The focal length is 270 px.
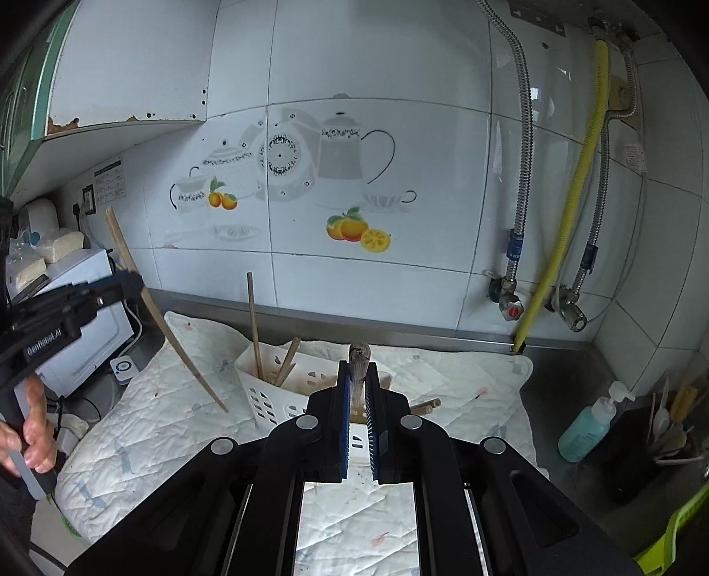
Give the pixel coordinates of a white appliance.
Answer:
[89,328]

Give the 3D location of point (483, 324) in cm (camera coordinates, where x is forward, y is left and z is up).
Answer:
(44.1, -22.9, -4.0)

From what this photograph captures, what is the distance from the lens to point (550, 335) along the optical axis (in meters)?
0.418

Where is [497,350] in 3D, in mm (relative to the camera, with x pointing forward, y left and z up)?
(431, -255, -87)

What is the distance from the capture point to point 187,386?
44.2 cm

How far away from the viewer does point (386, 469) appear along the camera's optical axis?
6.6 cm

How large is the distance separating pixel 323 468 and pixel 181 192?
542mm

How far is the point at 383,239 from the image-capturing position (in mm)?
405

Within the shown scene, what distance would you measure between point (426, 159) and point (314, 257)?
0.764 ft

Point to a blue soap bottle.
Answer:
(585, 426)

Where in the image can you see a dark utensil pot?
(656,439)

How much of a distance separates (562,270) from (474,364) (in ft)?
0.738

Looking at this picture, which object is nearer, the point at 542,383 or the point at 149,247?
the point at 542,383

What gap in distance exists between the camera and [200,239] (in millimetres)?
462

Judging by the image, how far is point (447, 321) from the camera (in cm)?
45.2

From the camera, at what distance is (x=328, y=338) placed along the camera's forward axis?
1.582 feet

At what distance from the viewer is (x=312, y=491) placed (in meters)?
0.302

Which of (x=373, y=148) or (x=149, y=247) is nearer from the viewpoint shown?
(x=373, y=148)

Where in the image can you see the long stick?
[166,329]

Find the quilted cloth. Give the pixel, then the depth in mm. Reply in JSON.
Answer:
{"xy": [146, 426], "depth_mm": 343}

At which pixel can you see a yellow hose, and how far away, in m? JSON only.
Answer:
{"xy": [572, 200], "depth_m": 0.256}

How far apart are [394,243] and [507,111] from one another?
27.5cm

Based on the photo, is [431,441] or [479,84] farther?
[479,84]
